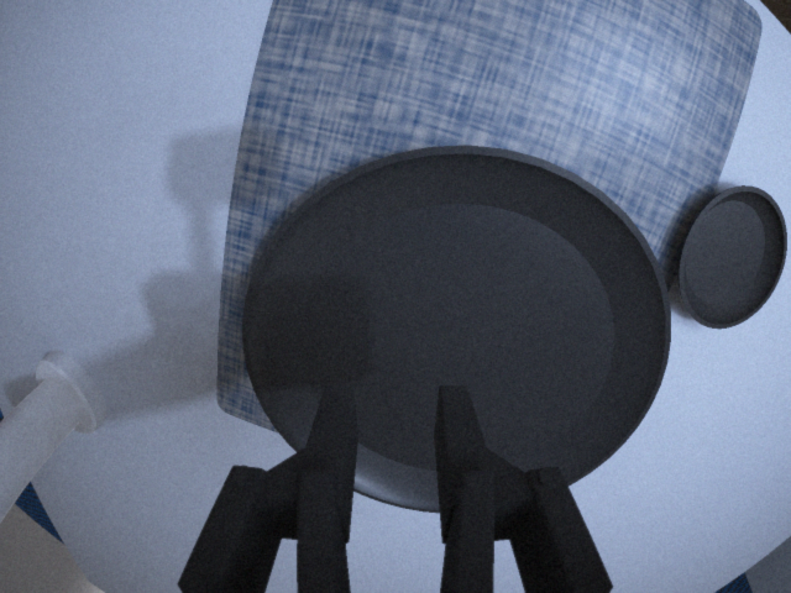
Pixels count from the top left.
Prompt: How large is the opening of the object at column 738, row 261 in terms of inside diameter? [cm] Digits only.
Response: 8.0

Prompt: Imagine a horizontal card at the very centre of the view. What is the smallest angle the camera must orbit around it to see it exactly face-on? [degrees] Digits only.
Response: 26

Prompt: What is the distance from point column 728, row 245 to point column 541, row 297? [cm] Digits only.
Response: 12.2

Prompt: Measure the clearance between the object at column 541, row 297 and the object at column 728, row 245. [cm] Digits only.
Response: 1.5

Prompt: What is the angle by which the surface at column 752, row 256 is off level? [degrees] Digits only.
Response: 0

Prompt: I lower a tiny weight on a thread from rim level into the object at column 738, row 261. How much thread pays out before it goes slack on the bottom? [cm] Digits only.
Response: 1.1

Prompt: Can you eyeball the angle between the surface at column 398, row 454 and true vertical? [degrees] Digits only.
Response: 90

